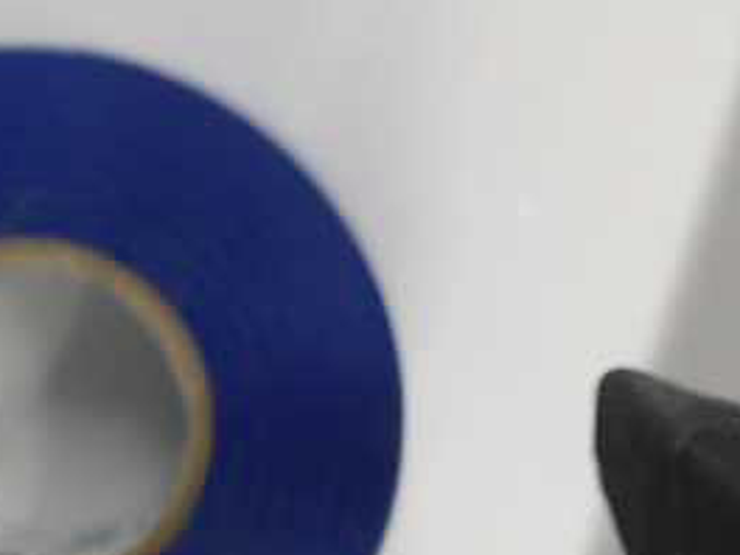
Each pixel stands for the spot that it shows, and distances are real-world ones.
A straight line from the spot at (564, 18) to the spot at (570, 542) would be 5.8 centimetres long.
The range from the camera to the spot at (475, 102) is 19.5 centimetres.
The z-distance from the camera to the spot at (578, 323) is 19.8 centimetres.
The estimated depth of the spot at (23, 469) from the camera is 19.1 centimetres.
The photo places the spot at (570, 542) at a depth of 20.0 centimetres.
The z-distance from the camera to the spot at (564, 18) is 19.5 centimetres.
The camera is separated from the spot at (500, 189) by 19.6 centimetres.
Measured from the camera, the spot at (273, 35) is 19.3 centimetres away.
